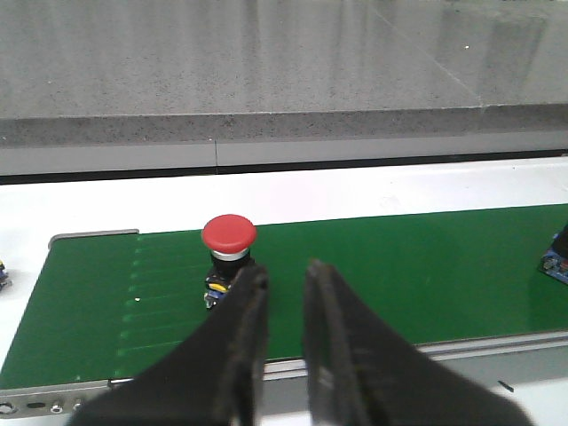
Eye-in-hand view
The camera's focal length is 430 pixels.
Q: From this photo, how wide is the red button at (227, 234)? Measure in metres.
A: approximately 0.04 m
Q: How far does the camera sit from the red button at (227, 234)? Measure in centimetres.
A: approximately 33 cm
